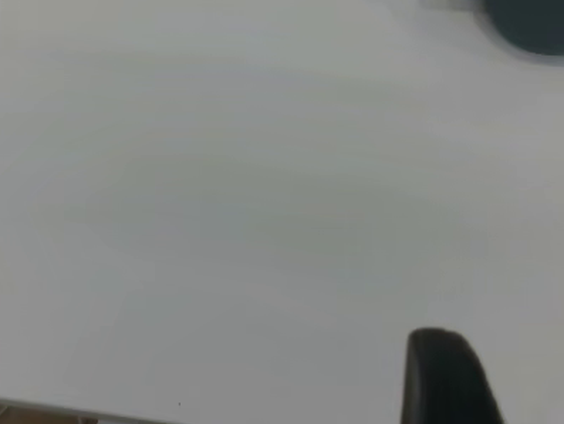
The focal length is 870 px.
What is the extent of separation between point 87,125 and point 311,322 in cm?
18.0

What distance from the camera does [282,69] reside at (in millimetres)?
544

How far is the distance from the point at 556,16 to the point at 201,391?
11.94 inches

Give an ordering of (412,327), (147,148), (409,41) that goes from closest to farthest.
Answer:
(412,327) < (147,148) < (409,41)

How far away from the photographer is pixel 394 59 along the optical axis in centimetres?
55.1

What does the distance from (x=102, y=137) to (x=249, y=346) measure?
15.5cm

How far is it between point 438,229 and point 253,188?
10.9 centimetres

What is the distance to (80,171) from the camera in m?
0.506

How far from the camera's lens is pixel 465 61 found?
0.553 metres

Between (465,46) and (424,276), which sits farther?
(465,46)

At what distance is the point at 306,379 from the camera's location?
0.461 m

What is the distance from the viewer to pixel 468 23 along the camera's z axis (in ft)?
1.858

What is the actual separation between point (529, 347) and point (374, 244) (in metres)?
0.099

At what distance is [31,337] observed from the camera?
0.462m

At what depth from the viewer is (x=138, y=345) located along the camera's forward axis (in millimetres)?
463

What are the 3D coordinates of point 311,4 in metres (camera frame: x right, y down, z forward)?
(0.019, -0.135, 0.567)

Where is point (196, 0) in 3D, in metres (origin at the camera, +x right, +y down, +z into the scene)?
(-0.056, -0.138, 0.564)

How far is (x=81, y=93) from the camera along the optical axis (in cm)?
52.9

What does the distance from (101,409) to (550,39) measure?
1.135ft

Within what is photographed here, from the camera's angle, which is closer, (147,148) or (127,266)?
(127,266)

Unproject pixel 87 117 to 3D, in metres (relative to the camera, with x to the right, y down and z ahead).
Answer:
(-0.118, -0.057, 0.522)

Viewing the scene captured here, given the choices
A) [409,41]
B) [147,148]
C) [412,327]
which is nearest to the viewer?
[412,327]

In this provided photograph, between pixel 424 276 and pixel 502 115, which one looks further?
pixel 502 115
